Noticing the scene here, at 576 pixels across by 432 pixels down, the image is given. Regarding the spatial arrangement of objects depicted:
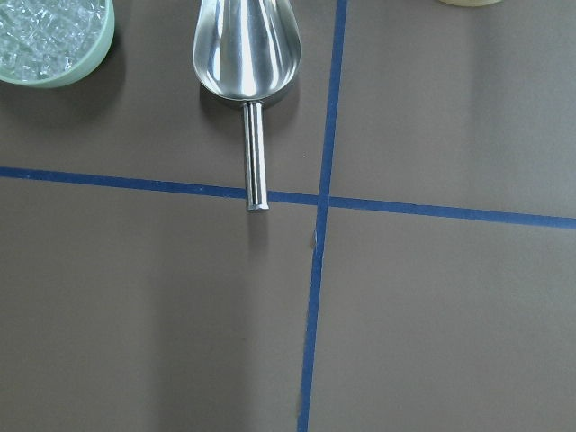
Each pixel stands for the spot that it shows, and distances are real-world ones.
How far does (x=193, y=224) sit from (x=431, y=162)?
0.236m

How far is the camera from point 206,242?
1.308ft

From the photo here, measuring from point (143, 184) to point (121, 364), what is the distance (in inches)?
6.78

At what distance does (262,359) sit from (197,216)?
149 mm

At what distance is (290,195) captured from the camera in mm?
400

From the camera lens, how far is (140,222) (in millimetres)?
400

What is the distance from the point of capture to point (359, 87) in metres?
0.404

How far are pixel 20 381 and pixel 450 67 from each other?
51.1 cm

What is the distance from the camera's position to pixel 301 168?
0.401m

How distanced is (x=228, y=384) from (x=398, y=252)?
20.3cm

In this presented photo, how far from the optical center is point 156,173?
403mm

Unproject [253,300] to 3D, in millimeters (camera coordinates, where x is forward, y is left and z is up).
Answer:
(395, 34, -81)

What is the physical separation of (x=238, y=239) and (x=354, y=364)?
0.525 ft

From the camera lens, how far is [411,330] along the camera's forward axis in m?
0.392

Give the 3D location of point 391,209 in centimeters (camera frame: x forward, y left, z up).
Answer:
(39.8, -9.8, 0.5)

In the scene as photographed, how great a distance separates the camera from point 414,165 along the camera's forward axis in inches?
15.73

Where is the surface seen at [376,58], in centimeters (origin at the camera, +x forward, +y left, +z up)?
(40.5, -8.5, 15.2)

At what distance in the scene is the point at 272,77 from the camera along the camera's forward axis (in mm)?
383
